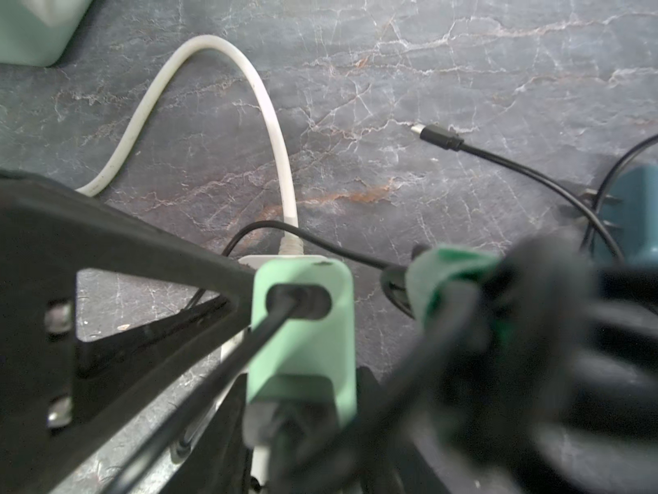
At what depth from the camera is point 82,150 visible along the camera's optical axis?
0.173 metres

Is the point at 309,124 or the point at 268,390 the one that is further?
the point at 309,124

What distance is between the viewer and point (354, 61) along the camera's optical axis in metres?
0.184

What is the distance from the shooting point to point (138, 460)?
5.7cm

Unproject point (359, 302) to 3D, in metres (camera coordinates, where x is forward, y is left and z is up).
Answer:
(0.144, -0.015, -0.026)

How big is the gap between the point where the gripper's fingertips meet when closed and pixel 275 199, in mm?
101

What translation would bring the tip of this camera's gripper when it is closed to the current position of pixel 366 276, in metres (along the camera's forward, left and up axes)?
(0.052, -0.028, 0.034)

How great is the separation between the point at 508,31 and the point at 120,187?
0.878 feet

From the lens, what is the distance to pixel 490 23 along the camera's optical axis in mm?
189

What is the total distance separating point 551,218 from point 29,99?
1.172 feet

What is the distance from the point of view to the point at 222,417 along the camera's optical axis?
0.071m

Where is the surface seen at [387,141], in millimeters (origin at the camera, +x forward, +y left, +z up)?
(169, -34, 59)

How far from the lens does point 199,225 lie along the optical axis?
0.158 meters

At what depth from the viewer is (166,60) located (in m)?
0.191

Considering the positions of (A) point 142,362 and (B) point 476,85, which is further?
(B) point 476,85

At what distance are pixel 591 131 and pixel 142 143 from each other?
0.271 meters

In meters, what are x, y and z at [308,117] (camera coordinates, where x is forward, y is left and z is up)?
(0.174, 0.014, 0.078)

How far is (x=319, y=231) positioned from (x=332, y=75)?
0.102 meters

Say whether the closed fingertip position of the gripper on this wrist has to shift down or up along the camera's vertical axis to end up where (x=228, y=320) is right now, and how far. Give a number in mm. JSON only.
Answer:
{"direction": "up", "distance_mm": 22}

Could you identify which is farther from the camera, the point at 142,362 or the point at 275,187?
the point at 275,187

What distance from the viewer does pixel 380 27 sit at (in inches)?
7.51

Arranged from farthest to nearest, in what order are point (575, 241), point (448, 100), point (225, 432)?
1. point (448, 100)
2. point (575, 241)
3. point (225, 432)

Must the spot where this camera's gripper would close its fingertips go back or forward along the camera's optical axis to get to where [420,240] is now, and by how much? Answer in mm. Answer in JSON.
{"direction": "forward", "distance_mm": 57}

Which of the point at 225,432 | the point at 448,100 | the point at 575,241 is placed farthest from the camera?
the point at 448,100

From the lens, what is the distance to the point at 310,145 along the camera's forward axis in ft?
0.555

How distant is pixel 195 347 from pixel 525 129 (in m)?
0.199

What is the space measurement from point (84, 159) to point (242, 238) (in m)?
0.130
